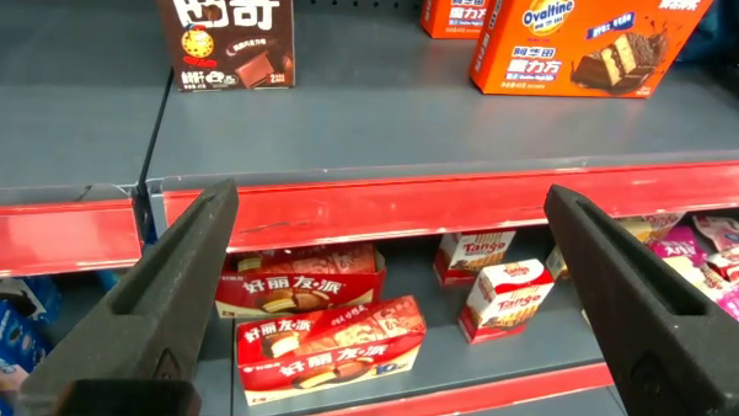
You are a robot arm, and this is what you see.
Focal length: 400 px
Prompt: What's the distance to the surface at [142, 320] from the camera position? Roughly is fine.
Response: 7 cm

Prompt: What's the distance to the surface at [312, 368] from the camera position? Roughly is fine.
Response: 49 cm

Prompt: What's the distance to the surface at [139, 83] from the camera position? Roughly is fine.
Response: 31 cm

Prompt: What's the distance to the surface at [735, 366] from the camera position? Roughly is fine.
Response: 7 cm

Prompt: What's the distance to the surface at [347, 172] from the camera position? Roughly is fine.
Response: 25 cm

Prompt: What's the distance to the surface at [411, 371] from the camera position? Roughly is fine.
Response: 57 cm

